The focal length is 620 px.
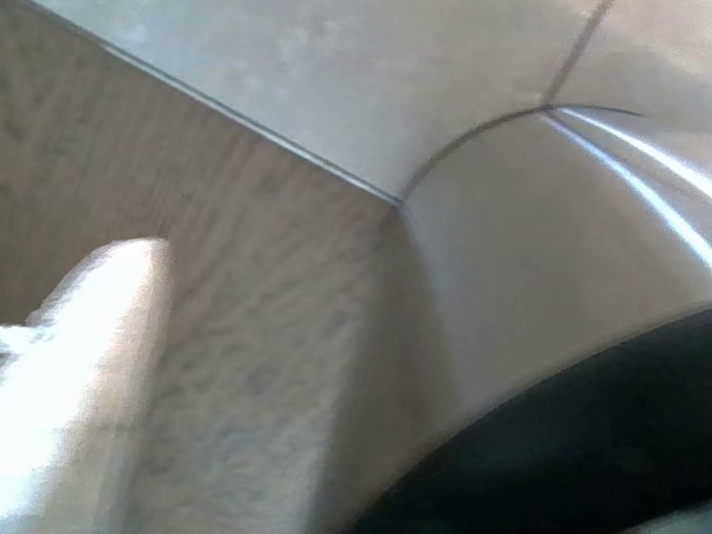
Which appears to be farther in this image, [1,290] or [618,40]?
[1,290]

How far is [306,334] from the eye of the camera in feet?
1.44

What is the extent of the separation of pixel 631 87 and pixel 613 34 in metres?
0.03

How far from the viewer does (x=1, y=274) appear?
45.7cm

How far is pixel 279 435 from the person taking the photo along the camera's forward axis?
0.46 m

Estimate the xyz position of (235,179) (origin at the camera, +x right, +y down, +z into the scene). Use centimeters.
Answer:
(-8.2, -5.9, 41.7)

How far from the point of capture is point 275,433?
1.520ft

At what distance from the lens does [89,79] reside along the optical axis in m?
0.41

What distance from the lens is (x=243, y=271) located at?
0.43m

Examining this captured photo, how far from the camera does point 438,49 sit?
0.38 meters

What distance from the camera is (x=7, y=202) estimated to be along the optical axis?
1.447 ft

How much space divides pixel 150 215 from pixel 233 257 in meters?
0.07

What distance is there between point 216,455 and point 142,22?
0.32 metres

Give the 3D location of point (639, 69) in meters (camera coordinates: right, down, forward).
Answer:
(0.169, -0.118, 0.375)

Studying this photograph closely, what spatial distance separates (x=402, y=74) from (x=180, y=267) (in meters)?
0.20

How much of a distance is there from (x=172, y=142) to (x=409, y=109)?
160mm

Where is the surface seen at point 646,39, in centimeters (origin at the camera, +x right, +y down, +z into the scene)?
(17.1, -13.4, 37.1)

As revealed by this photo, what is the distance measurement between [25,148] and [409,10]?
0.919 feet

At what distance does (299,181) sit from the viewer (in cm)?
41.2
